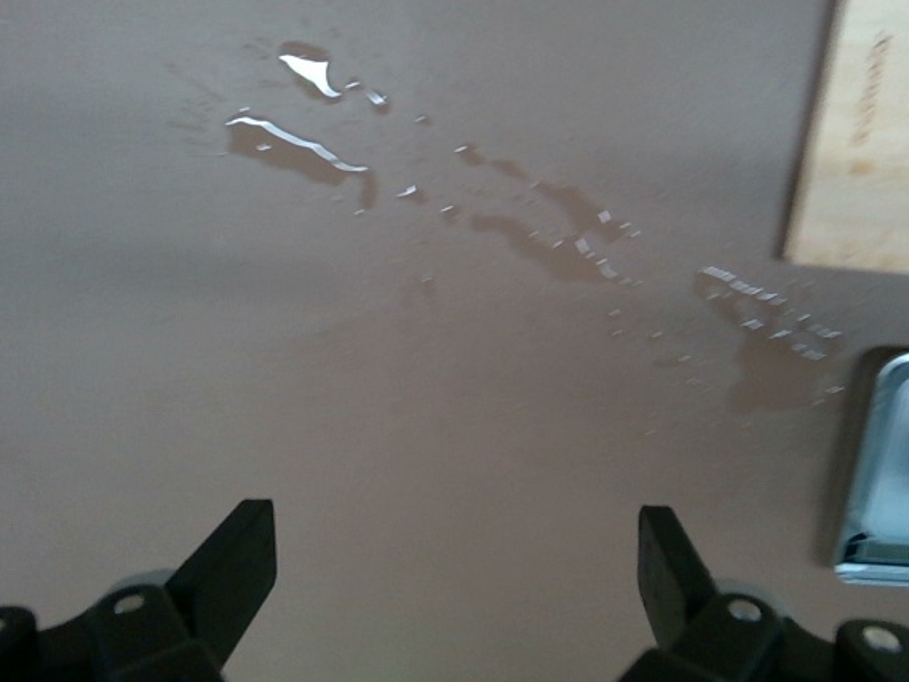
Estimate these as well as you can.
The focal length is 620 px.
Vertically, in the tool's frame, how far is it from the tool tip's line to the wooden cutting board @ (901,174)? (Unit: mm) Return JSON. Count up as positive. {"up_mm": 129}
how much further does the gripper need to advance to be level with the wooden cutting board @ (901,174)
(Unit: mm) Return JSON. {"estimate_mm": 268}
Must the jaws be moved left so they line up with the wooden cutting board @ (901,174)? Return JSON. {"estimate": false}
